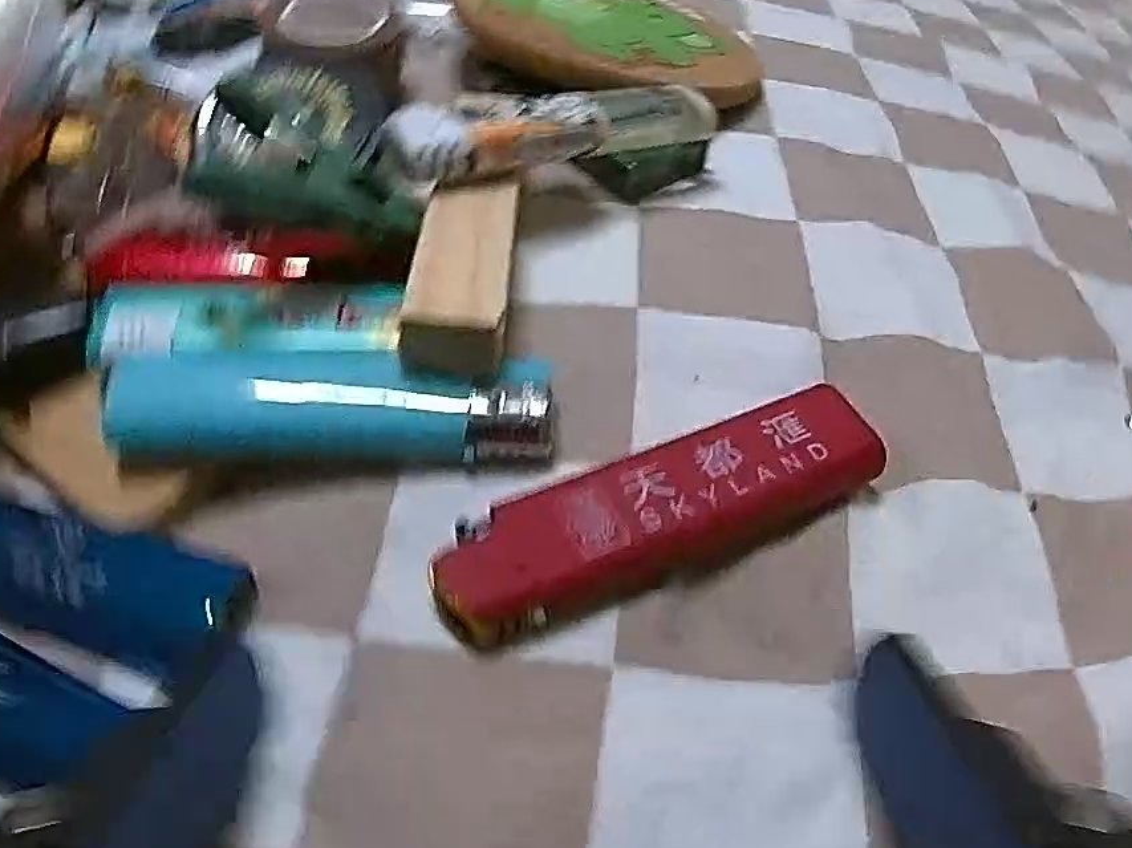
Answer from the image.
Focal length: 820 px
Measured point to point, the round coaster at (609, 32) and the bedspread at (954, 304) are 5 in apart.
The estimated distance from the light blue lighter at (317, 424) to the red SKYLAND lighter at (662, 516) is 2 in.
The distance from the camera to the round coaster at (609, 32) comes out to 8 in.
Checking the red SKYLAND lighter at (662, 516) against the bedspread at (954, 304), the one with less depth is the red SKYLAND lighter.
